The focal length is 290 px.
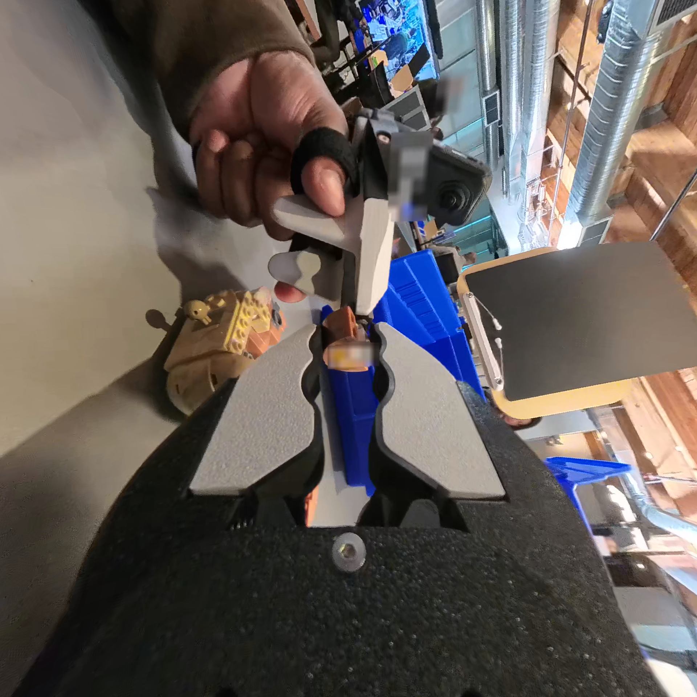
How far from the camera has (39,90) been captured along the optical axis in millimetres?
133

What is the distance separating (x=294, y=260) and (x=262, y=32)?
4.82 inches

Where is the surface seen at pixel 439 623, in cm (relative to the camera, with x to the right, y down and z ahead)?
(1.3, 4.0, 4.3)

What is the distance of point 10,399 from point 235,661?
116 millimetres

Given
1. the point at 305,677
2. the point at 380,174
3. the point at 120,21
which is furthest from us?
the point at 120,21

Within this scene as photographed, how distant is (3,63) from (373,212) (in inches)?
6.59

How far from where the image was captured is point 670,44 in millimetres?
2454

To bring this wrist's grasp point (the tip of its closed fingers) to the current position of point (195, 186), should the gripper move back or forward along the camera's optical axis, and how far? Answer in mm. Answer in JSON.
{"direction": "forward", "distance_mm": 62}

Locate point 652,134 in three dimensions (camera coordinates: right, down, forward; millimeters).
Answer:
(3217, -2263, 3098)

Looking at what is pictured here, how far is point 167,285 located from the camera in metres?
0.163

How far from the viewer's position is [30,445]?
0.098 meters

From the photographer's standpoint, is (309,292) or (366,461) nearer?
(309,292)

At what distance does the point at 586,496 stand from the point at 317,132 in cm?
190.4

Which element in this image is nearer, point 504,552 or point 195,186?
point 504,552

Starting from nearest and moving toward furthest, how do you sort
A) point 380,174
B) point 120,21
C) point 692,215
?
point 380,174, point 120,21, point 692,215

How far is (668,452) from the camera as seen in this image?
4383mm

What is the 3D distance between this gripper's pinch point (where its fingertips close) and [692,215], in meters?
4.264

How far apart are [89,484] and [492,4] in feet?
25.345

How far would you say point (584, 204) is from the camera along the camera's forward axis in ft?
11.483

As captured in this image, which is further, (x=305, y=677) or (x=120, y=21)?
(x=120, y=21)

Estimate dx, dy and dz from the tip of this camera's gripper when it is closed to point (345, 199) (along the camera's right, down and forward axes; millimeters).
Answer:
(-1, -67, 5)

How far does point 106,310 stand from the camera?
131mm

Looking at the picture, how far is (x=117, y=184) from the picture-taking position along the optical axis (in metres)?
0.154

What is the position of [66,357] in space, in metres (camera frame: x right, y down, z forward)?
(-0.110, 0.003, 0.114)

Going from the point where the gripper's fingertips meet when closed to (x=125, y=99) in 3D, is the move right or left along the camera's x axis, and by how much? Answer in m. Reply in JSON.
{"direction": "left", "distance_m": 0.133}

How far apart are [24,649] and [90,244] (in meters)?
0.145

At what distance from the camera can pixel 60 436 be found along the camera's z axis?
10.5 centimetres
